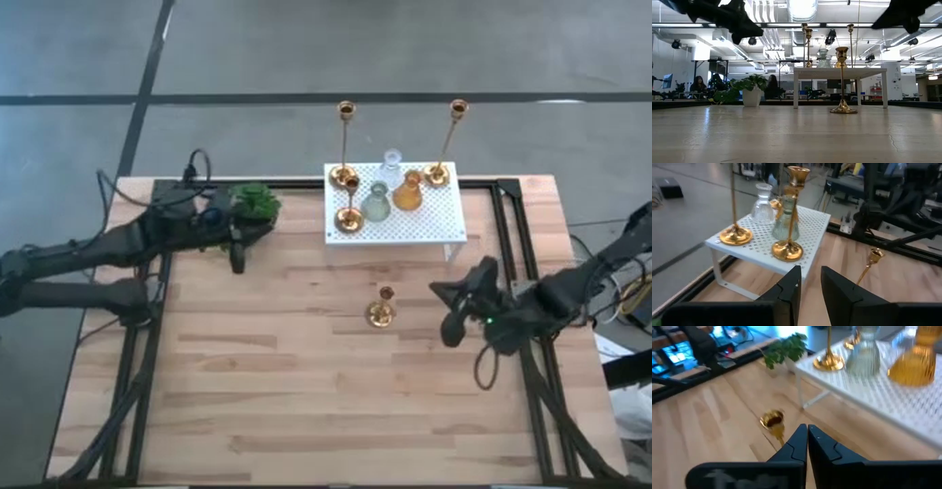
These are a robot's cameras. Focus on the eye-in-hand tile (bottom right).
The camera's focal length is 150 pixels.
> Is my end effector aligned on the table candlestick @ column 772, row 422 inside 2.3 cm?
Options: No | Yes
No
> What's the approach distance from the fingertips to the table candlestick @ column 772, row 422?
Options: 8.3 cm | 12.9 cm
8.3 cm
